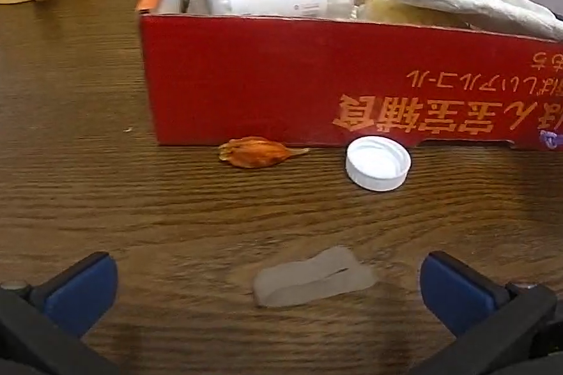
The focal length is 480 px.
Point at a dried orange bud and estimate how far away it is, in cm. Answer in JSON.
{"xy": [253, 151], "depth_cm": 22.1}
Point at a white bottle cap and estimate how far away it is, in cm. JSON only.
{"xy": [377, 165], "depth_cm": 21.6}
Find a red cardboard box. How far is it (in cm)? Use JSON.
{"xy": [292, 82], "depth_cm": 21.1}
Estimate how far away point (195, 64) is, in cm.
20.4
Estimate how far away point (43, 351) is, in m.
0.07
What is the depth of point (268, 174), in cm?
22.2
